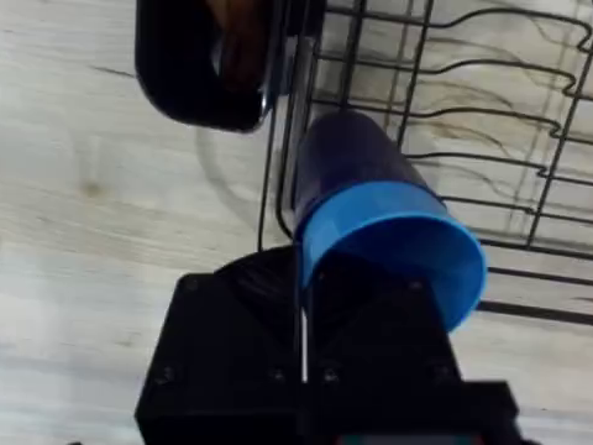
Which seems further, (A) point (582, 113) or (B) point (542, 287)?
(B) point (542, 287)

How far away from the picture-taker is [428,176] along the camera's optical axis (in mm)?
326

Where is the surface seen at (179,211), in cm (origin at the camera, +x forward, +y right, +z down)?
(33.2, -8.6, -0.8)

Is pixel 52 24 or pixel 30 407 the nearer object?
pixel 52 24

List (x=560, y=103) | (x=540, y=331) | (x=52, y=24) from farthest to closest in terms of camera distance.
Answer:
(x=540, y=331)
(x=560, y=103)
(x=52, y=24)

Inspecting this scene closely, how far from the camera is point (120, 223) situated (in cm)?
33.4

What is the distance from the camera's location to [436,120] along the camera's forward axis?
12.27 inches

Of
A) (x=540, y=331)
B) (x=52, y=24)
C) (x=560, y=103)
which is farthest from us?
(x=540, y=331)

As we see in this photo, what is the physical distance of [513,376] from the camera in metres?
0.388

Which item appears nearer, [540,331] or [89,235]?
[89,235]

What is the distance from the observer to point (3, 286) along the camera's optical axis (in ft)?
1.147

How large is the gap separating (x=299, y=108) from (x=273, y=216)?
0.081m

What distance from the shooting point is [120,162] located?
31.9 cm

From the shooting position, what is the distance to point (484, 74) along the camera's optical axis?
11.89 inches

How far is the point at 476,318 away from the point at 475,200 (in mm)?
102

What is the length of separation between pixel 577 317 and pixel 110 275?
375 millimetres

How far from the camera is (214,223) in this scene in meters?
0.335

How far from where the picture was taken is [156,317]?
361 mm

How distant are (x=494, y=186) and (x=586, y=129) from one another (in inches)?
2.83

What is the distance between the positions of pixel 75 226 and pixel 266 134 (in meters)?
0.157

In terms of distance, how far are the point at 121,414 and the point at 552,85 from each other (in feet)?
1.395

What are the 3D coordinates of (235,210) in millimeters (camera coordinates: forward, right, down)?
(333, -45, -9)

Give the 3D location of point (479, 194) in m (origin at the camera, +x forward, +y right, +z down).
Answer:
(0.331, 0.135, -0.020)
